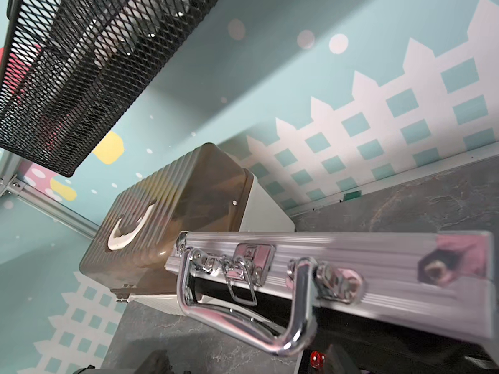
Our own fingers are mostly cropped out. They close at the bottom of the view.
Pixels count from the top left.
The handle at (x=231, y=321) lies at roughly 0.134 m from the camera.
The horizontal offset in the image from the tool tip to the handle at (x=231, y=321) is 0.006 m to the left.
